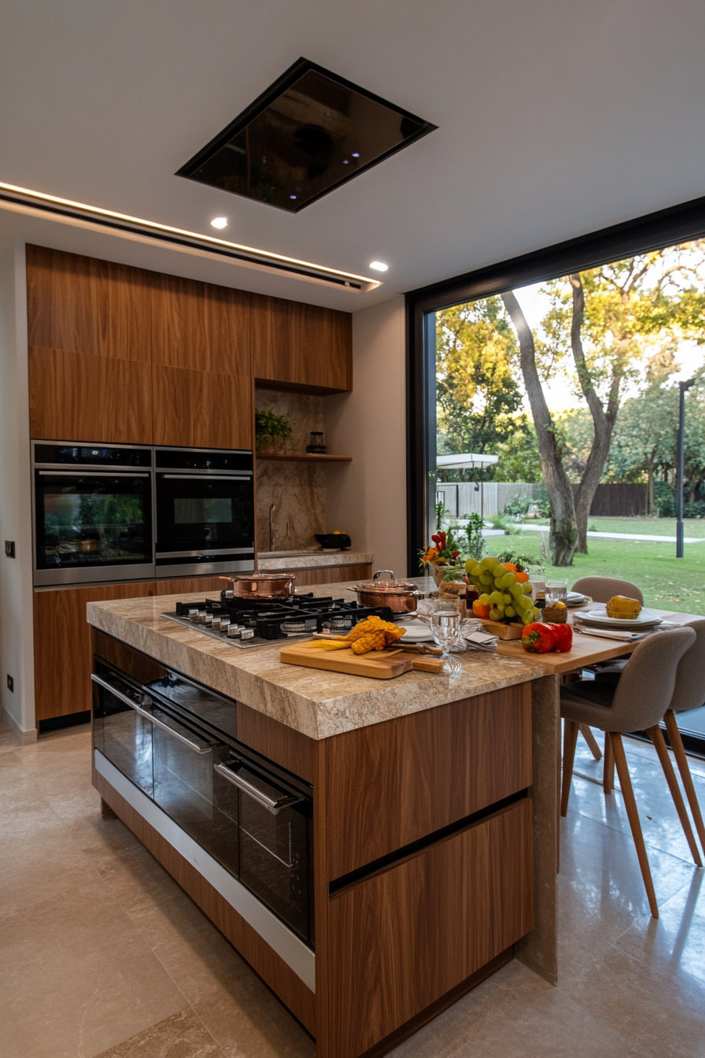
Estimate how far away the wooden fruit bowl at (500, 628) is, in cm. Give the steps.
Edges: (483, 627), (522, 633)
Actual size ≈ 11.4 cm
Size in pixels = √((522 − 483)² + (633 − 627)²) = 39 px
Focal length ≈ 660 px
Distance from the camera = focal length × actual size ÷ size in pixels = 660 × 11.4 ÷ 39 = 192.9 cm
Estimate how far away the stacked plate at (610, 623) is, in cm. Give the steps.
Edges: (573, 613), (661, 622)
Actual size ≈ 28.8 cm
Size in pixels = √((661 − 573)² + (622 − 613)²) = 88 px
Distance from the camera = focal length × actual size ÷ size in pixels = 660 × 28.8 ÷ 88 = 216.0 cm
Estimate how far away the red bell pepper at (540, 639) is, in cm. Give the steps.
Edges: (521, 638), (555, 638)
Actual size ≈ 8.9 cm
Size in pixels = 555 − 521 = 34 px
Distance from the camera = focal length × actual size ÷ size in pixels = 660 × 8.9 ÷ 34 = 172.8 cm
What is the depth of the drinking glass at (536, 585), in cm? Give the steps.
Edges: (538, 564), (541, 606)
Actual size ≈ 15.2 cm
Size in pixels = √((541 − 538)² + (606 − 564)²) = 42 px
Distance from the camera = focal length × actual size ÷ size in pixels = 660 × 15.2 ÷ 42 = 238.9 cm
